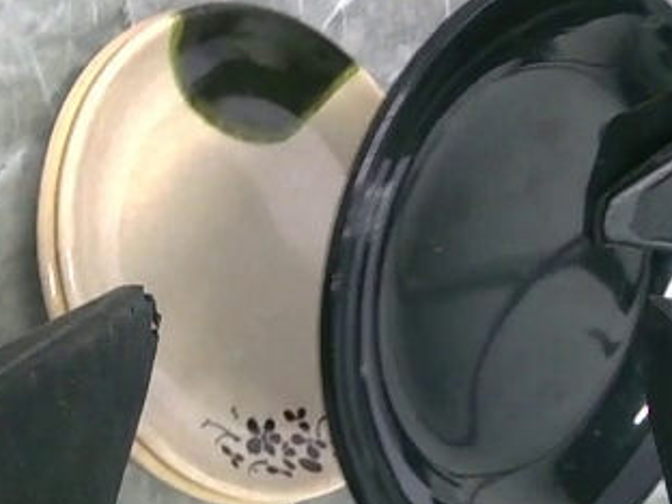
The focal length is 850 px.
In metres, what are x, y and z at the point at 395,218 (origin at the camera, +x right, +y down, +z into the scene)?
(0.012, -0.007, 0.166)

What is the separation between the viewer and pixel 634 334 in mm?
234

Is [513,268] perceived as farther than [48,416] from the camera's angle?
Yes

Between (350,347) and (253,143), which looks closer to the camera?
(350,347)

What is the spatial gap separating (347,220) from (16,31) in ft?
0.42

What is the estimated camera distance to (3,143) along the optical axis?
224mm

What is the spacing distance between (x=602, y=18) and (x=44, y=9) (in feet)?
0.49

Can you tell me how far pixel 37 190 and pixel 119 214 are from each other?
0.070 feet

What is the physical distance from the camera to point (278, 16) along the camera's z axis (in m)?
0.27

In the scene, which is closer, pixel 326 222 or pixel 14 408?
pixel 14 408

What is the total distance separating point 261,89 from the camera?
10.87 inches

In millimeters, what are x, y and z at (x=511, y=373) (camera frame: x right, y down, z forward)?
(44, 30, 207)

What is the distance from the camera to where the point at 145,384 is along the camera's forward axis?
5.89 inches

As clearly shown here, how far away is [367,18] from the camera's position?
35.4cm

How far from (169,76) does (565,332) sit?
0.13 metres

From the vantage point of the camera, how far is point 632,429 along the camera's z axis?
231mm

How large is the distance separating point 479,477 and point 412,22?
24.1 cm

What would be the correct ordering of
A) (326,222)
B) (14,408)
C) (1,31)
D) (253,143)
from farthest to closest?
(326,222)
(253,143)
(1,31)
(14,408)

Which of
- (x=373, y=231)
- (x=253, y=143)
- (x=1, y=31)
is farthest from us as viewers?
(x=253, y=143)

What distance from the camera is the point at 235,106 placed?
271mm

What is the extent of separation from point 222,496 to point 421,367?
0.08 meters

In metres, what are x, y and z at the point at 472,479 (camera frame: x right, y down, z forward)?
(0.033, 0.054, 0.199)

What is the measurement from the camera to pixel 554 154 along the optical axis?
0.21 m
